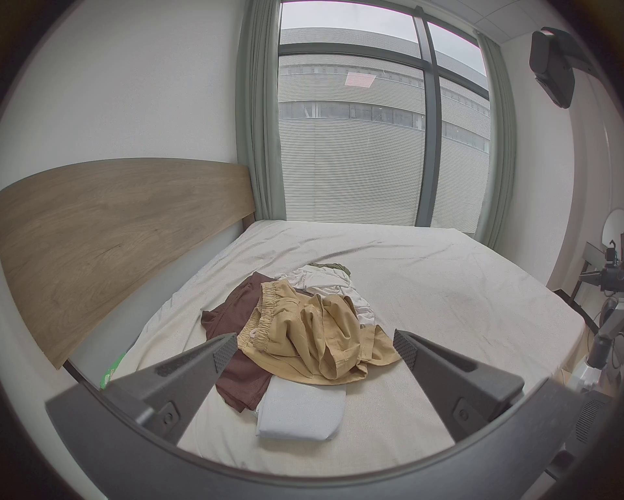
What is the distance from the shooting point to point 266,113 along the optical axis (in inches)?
40.67

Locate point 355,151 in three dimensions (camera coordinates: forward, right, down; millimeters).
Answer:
(1318, 387, -864)

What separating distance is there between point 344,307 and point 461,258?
918 mm

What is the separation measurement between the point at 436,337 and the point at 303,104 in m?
1.75

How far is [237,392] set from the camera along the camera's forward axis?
0.777ft

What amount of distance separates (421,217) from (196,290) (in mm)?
1837

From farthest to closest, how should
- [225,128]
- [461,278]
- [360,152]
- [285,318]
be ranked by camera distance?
1. [360,152]
2. [225,128]
3. [461,278]
4. [285,318]

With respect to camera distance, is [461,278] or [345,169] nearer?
[461,278]

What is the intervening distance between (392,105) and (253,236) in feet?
5.36

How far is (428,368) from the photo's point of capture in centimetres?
5.8

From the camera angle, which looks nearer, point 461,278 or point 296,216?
point 461,278

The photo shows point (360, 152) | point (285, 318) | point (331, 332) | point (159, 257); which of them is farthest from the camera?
point (360, 152)

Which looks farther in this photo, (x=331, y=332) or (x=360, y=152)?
(x=360, y=152)

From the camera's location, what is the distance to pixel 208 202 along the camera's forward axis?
0.77 m

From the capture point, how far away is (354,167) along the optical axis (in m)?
1.38

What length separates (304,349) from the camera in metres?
0.29

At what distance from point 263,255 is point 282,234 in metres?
0.32

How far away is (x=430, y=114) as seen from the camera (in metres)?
1.07

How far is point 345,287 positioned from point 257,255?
46.7 cm

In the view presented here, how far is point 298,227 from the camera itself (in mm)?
1245

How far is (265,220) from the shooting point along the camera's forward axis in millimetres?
1417

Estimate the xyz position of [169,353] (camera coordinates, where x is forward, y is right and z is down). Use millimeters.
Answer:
(286, -339, 247)

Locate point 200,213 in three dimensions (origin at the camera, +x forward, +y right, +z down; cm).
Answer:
(70.4, -52.7, -17.7)
